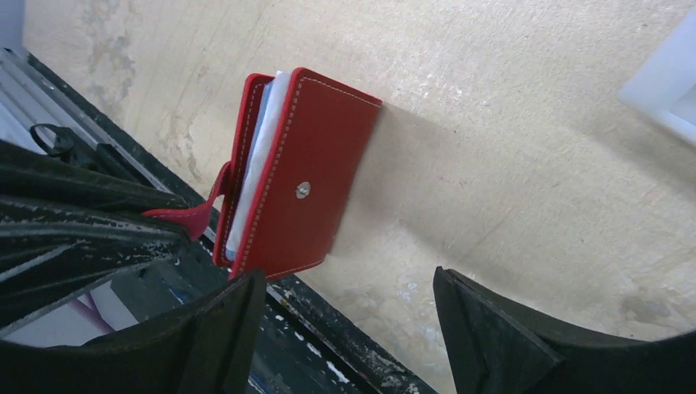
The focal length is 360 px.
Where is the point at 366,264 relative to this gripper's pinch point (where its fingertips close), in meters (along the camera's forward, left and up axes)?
(0.072, -0.009, -0.012)

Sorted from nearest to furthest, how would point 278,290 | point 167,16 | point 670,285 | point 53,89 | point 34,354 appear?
point 34,354 → point 670,285 → point 278,290 → point 167,16 → point 53,89

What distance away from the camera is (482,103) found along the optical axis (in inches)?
6.96

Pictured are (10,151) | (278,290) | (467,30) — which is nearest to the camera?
(10,151)

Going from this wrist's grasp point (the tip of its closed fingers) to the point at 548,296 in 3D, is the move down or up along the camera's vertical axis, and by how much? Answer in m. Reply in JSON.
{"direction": "down", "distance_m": 0.019}

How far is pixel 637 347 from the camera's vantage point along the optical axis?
0.146 feet

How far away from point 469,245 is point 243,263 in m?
0.114

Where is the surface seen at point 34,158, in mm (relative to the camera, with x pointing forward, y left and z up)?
(111, 101, 14)

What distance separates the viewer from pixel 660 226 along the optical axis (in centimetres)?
14.6

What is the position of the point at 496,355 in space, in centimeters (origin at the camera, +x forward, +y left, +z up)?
(8.8, -3.5, -3.8)

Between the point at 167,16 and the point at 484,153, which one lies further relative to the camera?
the point at 167,16

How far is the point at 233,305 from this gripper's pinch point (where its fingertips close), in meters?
0.053

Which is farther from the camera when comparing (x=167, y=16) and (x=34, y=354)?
(x=167, y=16)

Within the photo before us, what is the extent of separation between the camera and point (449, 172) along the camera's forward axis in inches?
7.43

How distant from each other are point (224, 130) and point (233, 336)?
20.0 cm

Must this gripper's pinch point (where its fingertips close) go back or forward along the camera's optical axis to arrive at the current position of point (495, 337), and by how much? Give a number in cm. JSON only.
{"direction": "back", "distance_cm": 6.0}

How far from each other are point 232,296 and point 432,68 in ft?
0.488

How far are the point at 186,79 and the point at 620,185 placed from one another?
301 millimetres

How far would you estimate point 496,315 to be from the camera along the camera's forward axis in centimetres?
8.9

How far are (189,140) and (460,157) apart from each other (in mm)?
224

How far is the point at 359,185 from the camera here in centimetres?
21.7

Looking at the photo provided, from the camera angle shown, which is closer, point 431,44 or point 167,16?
point 431,44

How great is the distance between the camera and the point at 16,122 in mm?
455

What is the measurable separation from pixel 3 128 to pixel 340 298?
21.72 inches

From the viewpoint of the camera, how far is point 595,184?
156 millimetres

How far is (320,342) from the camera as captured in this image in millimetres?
246

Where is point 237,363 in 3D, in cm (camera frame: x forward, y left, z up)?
(11.2, 3.7, -5.1)
